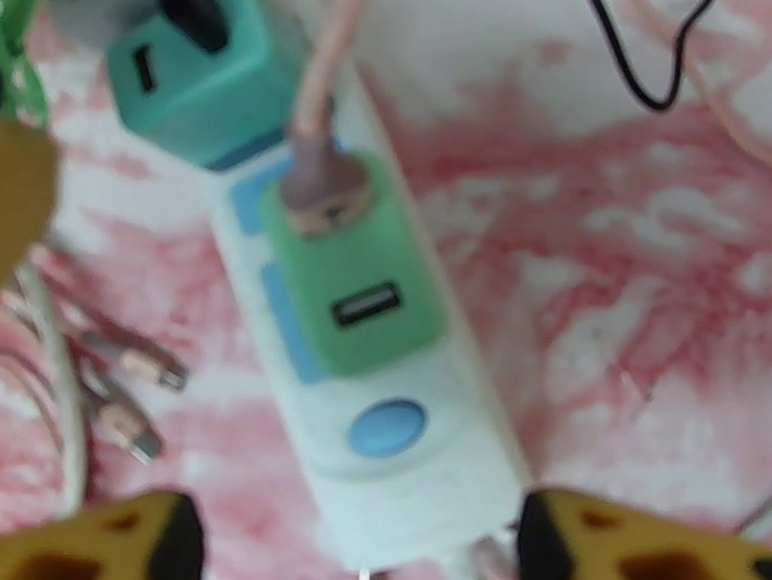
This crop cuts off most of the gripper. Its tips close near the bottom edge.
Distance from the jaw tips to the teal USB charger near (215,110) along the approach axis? 8.3 centimetres.
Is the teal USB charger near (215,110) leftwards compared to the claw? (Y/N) Y.
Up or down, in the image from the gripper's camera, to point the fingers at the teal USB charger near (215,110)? Up.
